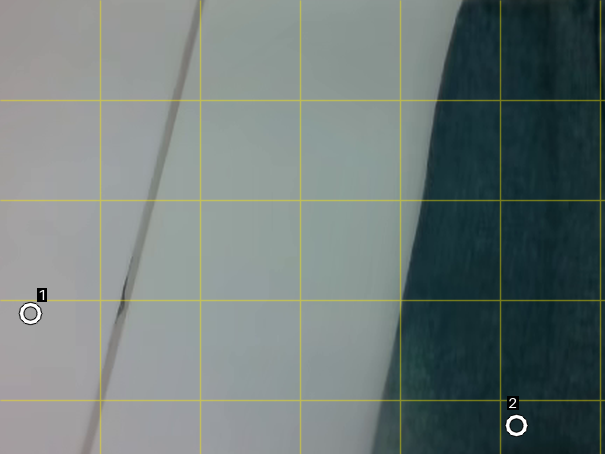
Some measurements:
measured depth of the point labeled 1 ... 15.3 inches.
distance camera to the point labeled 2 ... 10.1 inches.
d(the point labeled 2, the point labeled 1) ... 9.1 inches.
